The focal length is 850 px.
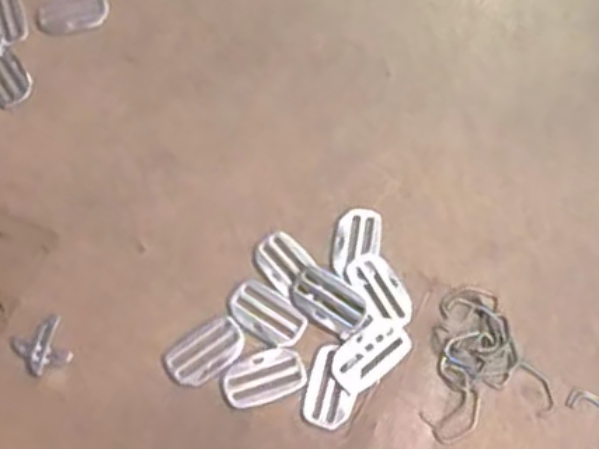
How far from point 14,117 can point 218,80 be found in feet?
0.428

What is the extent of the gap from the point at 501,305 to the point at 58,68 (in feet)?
1.034

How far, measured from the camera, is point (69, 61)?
547 mm

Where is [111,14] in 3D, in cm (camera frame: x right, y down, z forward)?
(-12.4, -13.8, 55.6)

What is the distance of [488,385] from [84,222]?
252mm

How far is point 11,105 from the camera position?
53.7 cm

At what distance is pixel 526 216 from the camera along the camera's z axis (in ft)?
1.649

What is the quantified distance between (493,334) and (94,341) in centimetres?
22.5

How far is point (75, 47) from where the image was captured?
552 mm

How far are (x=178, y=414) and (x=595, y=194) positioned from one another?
0.906ft

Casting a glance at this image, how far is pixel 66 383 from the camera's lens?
47.1cm

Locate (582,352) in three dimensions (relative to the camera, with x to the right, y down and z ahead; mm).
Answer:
(159, 72, 475)

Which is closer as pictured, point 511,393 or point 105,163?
point 511,393

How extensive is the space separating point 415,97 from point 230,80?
0.383 ft

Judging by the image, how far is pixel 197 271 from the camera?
0.493 meters

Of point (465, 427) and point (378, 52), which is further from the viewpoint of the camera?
point (378, 52)

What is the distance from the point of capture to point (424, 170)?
51.2 centimetres

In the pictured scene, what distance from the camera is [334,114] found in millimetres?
526

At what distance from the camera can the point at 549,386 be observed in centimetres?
46.8

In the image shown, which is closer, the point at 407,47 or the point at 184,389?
the point at 184,389

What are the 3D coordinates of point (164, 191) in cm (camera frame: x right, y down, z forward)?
(-8.1, -2.0, 50.9)
